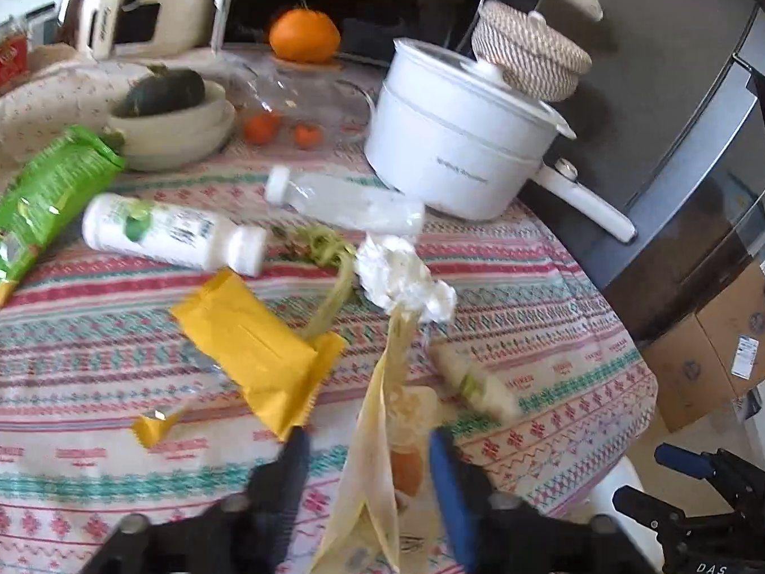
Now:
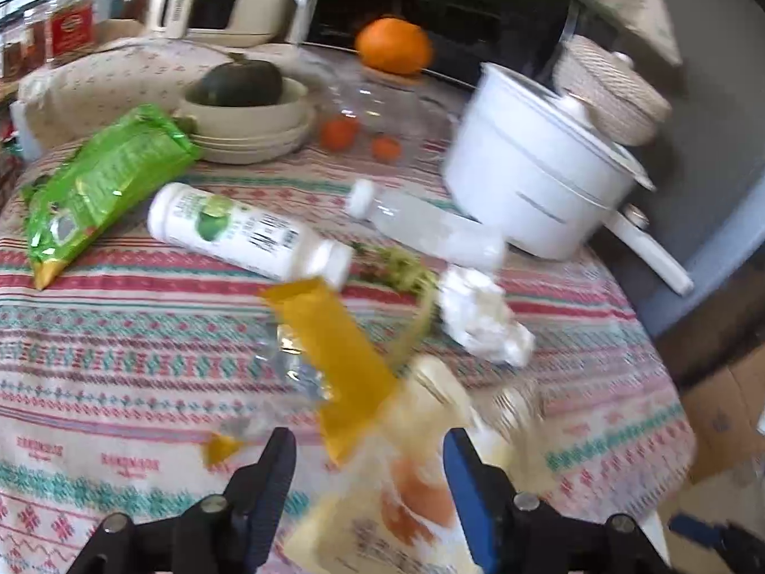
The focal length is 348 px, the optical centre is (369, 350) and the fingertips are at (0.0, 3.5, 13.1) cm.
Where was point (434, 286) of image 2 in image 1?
[353, 256]
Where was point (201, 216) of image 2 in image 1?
[127, 220]
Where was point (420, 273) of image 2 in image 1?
[340, 246]
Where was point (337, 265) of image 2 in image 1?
[251, 249]
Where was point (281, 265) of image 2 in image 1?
[201, 255]
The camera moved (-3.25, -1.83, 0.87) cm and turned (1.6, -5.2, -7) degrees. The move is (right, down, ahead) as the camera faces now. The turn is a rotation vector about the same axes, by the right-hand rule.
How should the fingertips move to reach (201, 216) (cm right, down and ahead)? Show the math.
Match in image 1: (127, 220)
Lens distortion: too large to triangulate
Depth by eye ≈ 21.5 cm
Right of the camera ≈ -12.0 cm
Down from the camera ≈ -9.6 cm
From the fingertips = (right, down, depth) − fingertips = (-12.0, -9.6, 21.5) − (0.0, 3.5, 13.1) = (-12.0, -13.1, 8.4) cm
Between the fingers? no
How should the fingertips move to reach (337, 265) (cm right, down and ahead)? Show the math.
Match in image 1: (251, 249)
Lens distortion: too large to triangulate
Depth by eye ≈ 24.0 cm
Right of the camera ≈ -2.3 cm
Down from the camera ≈ -6.0 cm
From the fingertips = (right, down, depth) − fingertips = (-2.3, -6.0, 24.0) − (0.0, 3.5, 13.1) = (-2.3, -9.5, 10.9) cm
Between the fingers? no
